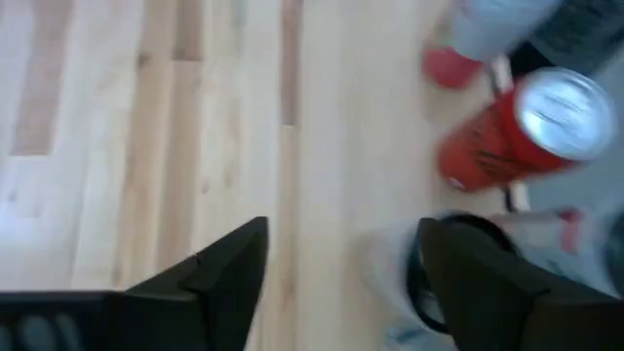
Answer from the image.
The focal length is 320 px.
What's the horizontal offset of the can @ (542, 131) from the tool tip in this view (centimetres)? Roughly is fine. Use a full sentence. The arm's lateral step to align the jaws with the can @ (542, 131) is 12 cm to the right.
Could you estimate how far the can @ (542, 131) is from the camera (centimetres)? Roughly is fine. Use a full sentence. The can @ (542, 131) sits 18 cm from the camera.
